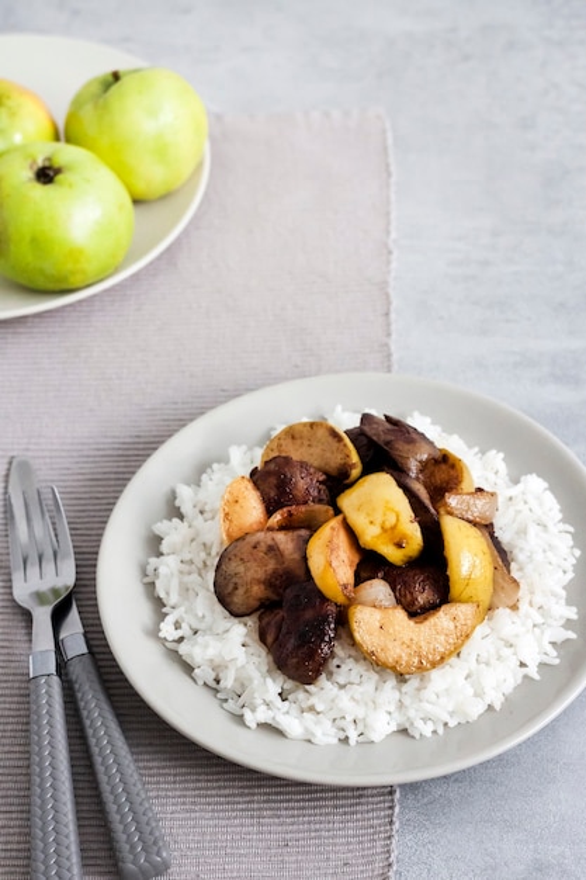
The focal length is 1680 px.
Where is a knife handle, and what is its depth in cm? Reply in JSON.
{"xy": [117, 779], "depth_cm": 77.6}
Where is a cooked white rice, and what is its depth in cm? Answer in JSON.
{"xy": [349, 671], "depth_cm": 79.7}
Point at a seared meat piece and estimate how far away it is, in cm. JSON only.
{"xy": [300, 631], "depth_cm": 78.3}
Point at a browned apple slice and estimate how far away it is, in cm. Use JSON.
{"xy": [412, 634], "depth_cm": 78.6}
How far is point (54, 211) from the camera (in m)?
1.01
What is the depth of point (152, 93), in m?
1.08
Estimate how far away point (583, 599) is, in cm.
83.3
